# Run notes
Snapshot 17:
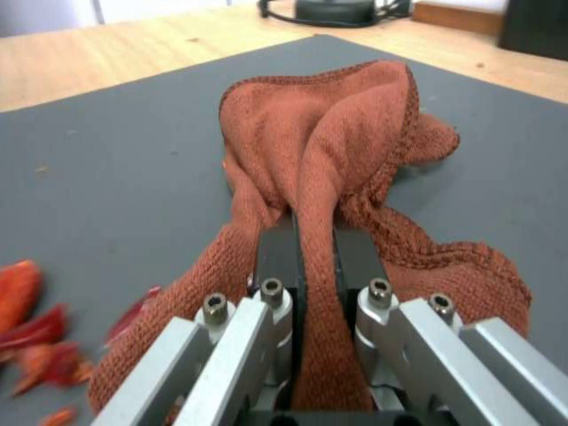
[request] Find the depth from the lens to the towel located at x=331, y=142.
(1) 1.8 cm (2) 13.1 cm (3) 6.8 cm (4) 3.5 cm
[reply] 2
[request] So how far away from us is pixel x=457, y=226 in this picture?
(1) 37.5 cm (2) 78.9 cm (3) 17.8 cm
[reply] 3
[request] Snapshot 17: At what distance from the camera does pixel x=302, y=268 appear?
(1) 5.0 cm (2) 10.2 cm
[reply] 2
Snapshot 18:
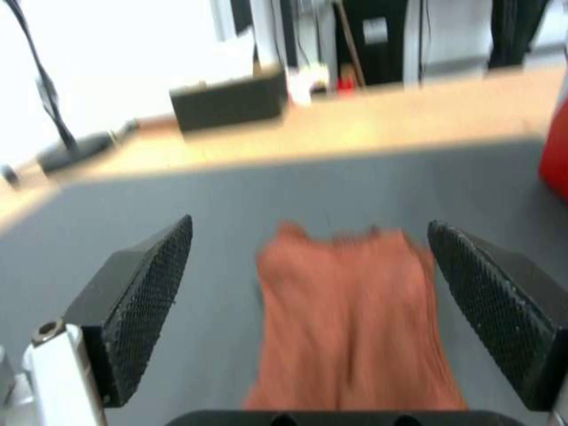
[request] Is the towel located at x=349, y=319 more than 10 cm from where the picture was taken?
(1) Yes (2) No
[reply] 1
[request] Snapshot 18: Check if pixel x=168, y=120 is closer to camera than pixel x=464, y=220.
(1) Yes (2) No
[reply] 2
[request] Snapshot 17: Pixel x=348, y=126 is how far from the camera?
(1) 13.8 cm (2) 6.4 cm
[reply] 1
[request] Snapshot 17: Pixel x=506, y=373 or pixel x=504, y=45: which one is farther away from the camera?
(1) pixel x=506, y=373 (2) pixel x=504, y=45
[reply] 2
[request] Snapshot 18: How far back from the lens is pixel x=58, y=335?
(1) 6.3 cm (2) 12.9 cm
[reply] 1
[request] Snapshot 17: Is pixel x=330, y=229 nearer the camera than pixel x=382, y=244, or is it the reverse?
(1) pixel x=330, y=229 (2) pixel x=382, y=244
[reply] 1
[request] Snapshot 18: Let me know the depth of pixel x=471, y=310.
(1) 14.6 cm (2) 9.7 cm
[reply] 2
